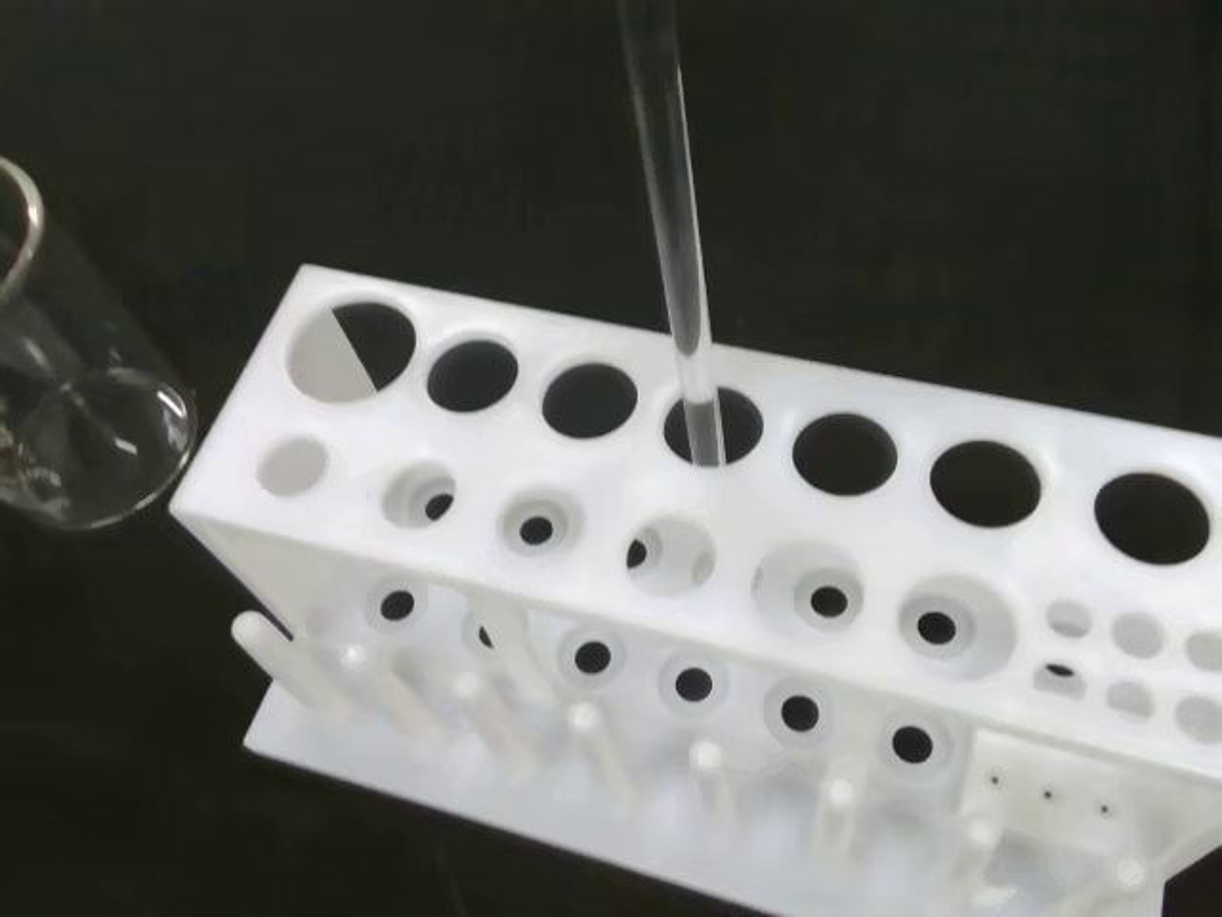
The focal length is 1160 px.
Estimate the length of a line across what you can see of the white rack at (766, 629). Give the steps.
Physical span ≈ 13.1 cm
Edges: (657, 876), (757, 352)
Apparent span = √((757 − 657)² + (876 − 352)²) = 533 px
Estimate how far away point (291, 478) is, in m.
0.27
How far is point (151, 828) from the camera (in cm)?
31.1
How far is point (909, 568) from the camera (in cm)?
22.9
